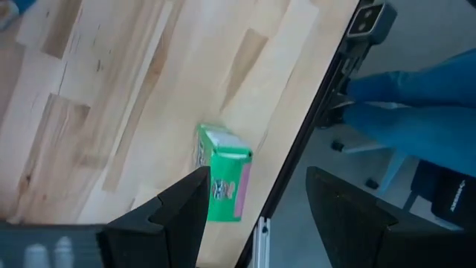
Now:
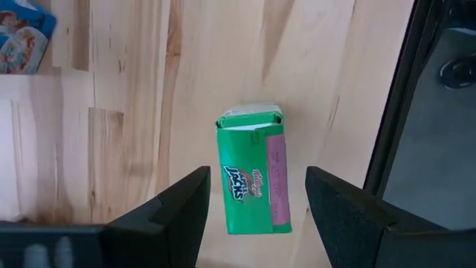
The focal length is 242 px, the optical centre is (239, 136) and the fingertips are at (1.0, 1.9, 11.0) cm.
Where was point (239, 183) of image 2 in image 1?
[220, 189]
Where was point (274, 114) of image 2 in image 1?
[248, 150]
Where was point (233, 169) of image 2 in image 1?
[218, 180]
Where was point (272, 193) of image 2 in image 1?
[238, 197]
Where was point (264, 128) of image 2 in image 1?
[242, 159]
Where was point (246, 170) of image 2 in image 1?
[227, 182]
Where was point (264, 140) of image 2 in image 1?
[241, 166]
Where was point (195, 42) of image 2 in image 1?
[176, 67]
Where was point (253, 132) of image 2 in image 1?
[237, 161]
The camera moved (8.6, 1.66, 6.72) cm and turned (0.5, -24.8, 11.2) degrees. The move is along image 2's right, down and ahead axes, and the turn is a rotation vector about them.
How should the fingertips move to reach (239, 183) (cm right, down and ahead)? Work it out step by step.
Match in image 1: (220, 189)
Lens distortion: small
Corrected for the turn = (220, 189) rotated by (-0.5, 24.8, -11.2) degrees = (340, 187)
Shift in x = 340 - 239 = 101 px
Pixels from centre = 340 - 239 = 101 px
Depth = (focal length * move right - pixels from centre * move ahead) / shift = (242 * 8.6 - 101 * 6.72) / 101 = (2081.2 - 678.72) / 101 = 1402.48 / 101 = 13.9 cm
Right of the camera = (x - centre x) * depth / focal length = (239 - 239) * 13.9 / 242 = 0.0 cm
Down from the camera = (y - centre y) * depth / focal length = (183 - 136) * 13.9 / 242 = 2.7 cm
From the fingertips = (right, down, depth) - fingertips = (0.0, 2.7, 13.9) - (1.0, 1.9, 11.0) = (-1.0, 0.8, 2.9) cm
Between the fingers? no
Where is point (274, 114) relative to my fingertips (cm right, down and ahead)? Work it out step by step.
Match in image 1: (248, 150)
Lens distortion: small
Corrected for the turn = (248, 150) rotated by (-0.5, 24.8, -11.2) degrees = (365, 141)
Shift in x = 365 - 274 = 91 px
Pixels from centre = 365 - 239 = 126 px
Depth = (focal length * move right - pixels from centre * move ahead) / shift = (242 * 8.6 - 126 * 6.72) / 91 = (2081.2 - 846.72) / 91 = 1234.48 / 91 = 13.6 cm
Right of the camera = (x - centre x) * depth / focal length = (274 - 239) * 13.6 / 242 = 2.0 cm
Down from the camera = (y - centre y) * depth / focal length = (114 - 136) * 13.6 / 242 = -1.2 cm
From the fingertips = (right, down, depth) - fingertips = (2.0, -1.2, 13.6) - (1.0, 1.9, 11.0) = (1.0, -3.1, 2.6) cm
Between the fingers? no
